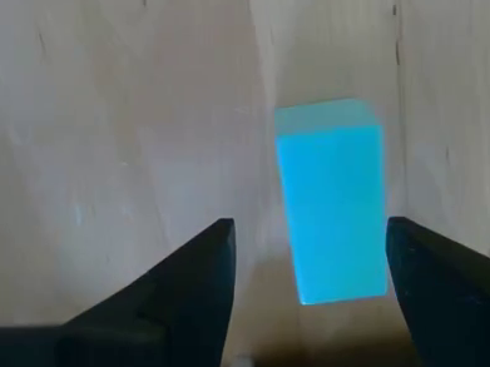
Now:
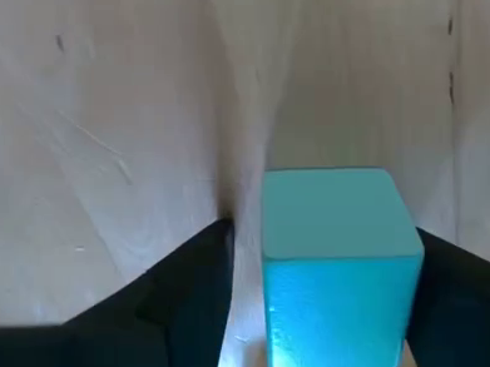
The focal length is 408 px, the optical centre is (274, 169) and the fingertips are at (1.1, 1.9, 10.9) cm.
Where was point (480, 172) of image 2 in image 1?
[419, 116]
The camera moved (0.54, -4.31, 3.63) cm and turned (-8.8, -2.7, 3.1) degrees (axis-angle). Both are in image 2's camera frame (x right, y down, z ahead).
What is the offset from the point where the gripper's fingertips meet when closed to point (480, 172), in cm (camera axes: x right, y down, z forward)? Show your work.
In image 1: (419, 116)
Lens distortion: small
Corrected for the turn = (419, 116) rotated by (8.8, 2.7, -3.1) degrees = (442, 40)
Disparity in y = 40 - 172 = -132 px
Pixels from centre = 40 - 169 = -129 px
Depth = (focal length * move down - pixels from centre * move ahead) / disparity = (408 * (-4.31) - (-129) * 3.63) / (-132) = (-1758.48 - (-468.27)) / (-132) = -1290.21 / (-132) = 9.8 cm
Right of the camera = (x - centre x) * depth / focal length = (480 - 274) * 9.8 / 408 = 4.9 cm
Down from the camera = (y - centre y) * depth / focal length = (172 - 169) * 9.8 / 408 = 0.1 cm
Offset = (right, down, depth) - fingertips = (4.9, 0.1, 9.8) - (1.1, 1.9, 10.9) = (3.8, -1.8, -1.1) cm
Between the fingers? no
